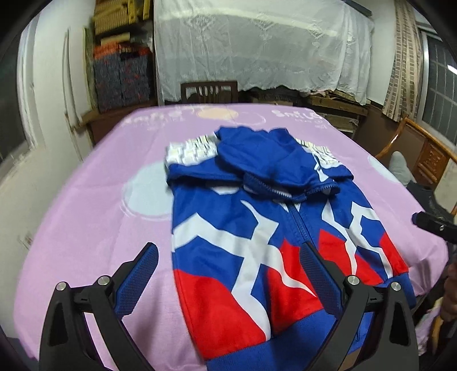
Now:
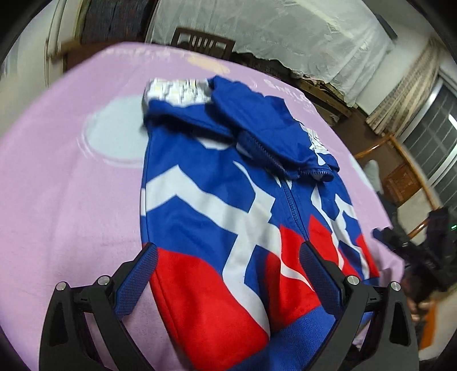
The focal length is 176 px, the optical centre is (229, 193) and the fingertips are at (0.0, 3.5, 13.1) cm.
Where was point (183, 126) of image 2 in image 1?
[198, 181]
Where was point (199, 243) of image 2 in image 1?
[214, 267]
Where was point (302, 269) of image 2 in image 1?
[304, 276]
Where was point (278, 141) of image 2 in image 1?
[280, 172]
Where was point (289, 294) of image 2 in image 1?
[289, 300]
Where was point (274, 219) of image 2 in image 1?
[274, 240]
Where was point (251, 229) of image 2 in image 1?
[255, 251]
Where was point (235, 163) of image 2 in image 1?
[242, 202]
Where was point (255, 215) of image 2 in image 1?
[257, 240]
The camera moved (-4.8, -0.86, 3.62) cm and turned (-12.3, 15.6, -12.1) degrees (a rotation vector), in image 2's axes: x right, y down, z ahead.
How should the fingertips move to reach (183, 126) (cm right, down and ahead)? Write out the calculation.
Match in image 1: (198, 181)
Lens distortion: too large to triangulate
Depth by eye ~ 18.9 cm
Right of the camera ~ -5.3 cm
Down from the camera ~ -7.8 cm
Offset = (right, down, depth) - fingertips = (-5.3, -7.8, 18.9) - (0.0, 3.5, 13.1) = (-5.3, -11.3, 5.8) cm
Would closing now pinch that exact spot? no
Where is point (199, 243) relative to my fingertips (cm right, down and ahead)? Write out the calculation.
Match in image 1: (214, 267)
Lens distortion: small
With the camera's turn undone = (214, 267) rotated by (12.3, -15.6, 12.1) degrees = (154, 220)
Parallax in x = 154 - 199 = -45 px
Pixels from centre = 154 - 229 = -75 px
Depth = (focal length * move right - pixels from centre * move ahead) / parallax = (176 * (-4.8) - (-75) * 3.62) / (-45) = (-844.8 - (-271.5)) / (-45) = -573.3 / (-45) = 12.7 cm
Right of the camera ~ -2.3 cm
Down from the camera ~ 3.7 cm
Offset = (right, down, depth) - fingertips = (-2.3, 3.7, 12.7) - (0.0, 3.5, 13.1) = (-2.3, 0.2, -0.4) cm
Would closing now pinch that exact spot? maybe
